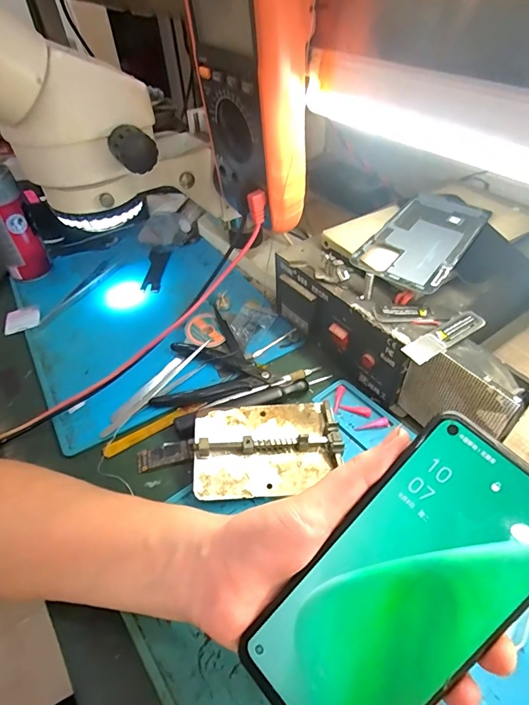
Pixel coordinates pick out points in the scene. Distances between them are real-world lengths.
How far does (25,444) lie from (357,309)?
1.009ft

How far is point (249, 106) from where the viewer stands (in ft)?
0.894

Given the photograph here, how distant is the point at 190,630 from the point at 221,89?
353mm

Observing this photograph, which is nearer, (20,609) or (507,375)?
(507,375)

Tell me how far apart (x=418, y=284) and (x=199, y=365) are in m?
0.216

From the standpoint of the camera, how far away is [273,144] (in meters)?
0.281

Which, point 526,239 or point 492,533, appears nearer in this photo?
point 492,533

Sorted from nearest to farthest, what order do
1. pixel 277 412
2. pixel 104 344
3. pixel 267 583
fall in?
pixel 267 583, pixel 277 412, pixel 104 344

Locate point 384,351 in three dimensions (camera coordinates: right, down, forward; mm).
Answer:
(96, -1, 335)

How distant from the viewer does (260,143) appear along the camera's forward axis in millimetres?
286

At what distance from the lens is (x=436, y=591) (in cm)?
18.2

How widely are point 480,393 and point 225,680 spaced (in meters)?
0.239

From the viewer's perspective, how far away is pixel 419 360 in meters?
0.296

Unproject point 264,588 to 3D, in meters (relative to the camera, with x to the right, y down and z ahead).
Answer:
(0.000, 0.117, 0.207)

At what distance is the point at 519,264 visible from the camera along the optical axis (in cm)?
36.0

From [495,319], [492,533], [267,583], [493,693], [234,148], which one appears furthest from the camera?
[495,319]

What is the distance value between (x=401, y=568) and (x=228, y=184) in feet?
1.014

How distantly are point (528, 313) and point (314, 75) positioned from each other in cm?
32.7

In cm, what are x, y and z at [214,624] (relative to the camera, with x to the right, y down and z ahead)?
(-2.5, 13.7, 21.0)

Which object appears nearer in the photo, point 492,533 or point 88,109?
point 492,533

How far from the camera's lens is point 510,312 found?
41.5 centimetres

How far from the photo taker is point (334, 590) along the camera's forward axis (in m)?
0.197

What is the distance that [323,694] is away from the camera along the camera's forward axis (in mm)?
191
